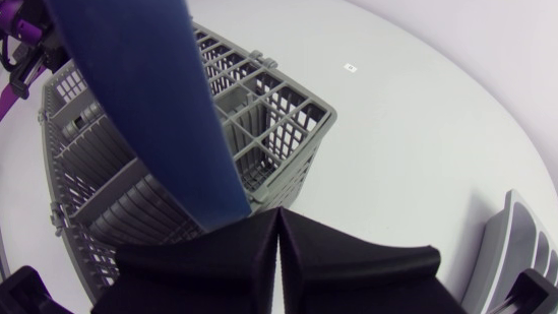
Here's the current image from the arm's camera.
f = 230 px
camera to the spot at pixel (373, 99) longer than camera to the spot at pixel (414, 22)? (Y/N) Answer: N
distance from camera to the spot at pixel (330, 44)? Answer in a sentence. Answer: I'd say 35.2 centimetres.
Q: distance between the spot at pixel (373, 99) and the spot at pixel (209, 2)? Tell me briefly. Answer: Looks like 42.3 centimetres.
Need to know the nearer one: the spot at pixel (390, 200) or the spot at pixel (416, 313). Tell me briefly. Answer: Closer: the spot at pixel (416, 313)
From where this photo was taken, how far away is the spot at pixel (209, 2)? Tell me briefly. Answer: 42.9 centimetres.
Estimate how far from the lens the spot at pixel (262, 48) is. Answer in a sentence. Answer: I'd say 33.3 centimetres.
